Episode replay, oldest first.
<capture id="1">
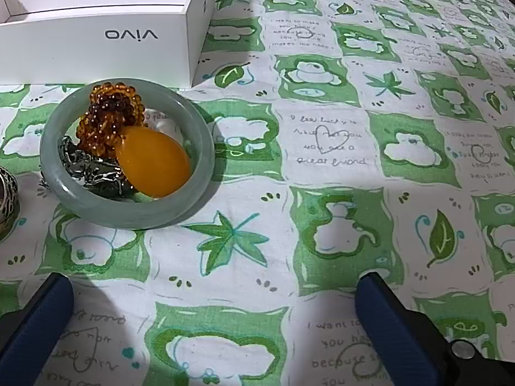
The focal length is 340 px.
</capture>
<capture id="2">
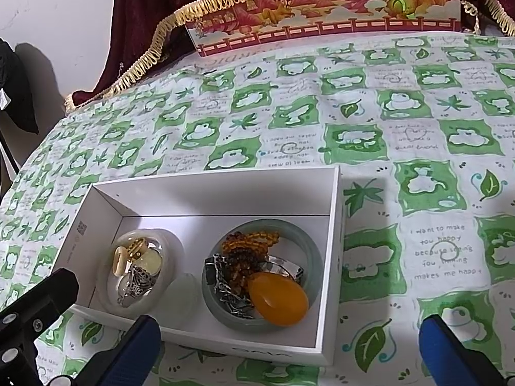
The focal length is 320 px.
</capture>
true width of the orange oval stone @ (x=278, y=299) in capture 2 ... 23 millimeters
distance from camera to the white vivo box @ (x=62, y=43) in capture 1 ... 154 millimeters
